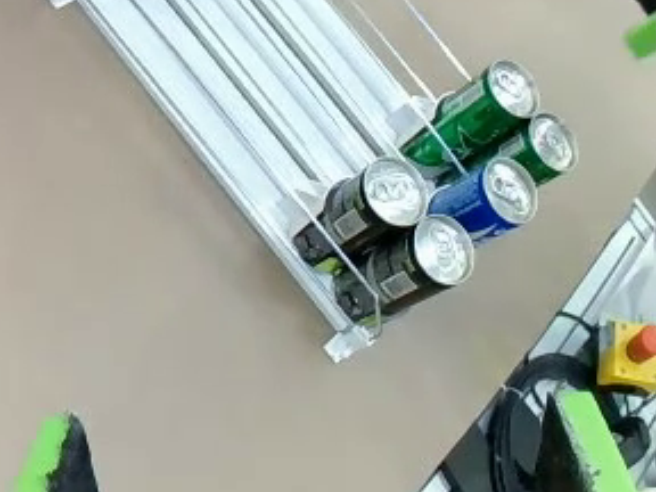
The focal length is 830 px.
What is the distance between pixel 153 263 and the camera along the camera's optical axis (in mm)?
596

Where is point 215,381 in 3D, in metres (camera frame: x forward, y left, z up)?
(0.593, 0.081, -0.099)

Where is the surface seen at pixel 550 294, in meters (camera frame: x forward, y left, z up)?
(0.784, -0.216, -0.049)

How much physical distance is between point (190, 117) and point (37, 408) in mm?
256

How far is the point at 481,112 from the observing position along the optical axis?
0.64m

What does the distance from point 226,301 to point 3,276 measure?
0.17 meters

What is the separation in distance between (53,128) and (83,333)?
157mm

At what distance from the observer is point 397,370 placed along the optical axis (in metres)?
0.67

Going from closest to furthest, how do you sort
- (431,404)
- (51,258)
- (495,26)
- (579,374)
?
(51,258) → (431,404) → (495,26) → (579,374)

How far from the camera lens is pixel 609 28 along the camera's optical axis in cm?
98.6

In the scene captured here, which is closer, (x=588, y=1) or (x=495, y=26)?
(x=495, y=26)

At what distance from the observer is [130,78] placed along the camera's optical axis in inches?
24.84

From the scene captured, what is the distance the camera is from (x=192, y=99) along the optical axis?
0.65m

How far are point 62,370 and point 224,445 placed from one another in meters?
0.13

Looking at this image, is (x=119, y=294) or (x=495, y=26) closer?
(x=119, y=294)

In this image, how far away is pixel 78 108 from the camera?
602mm

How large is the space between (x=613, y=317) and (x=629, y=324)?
0.085 ft

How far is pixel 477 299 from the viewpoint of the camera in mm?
736

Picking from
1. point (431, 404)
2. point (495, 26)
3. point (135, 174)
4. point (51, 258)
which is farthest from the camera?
point (495, 26)

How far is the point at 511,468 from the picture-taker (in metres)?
0.87

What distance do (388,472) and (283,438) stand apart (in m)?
0.10

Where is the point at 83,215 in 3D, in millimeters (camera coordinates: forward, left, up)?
(580, 177, 21)
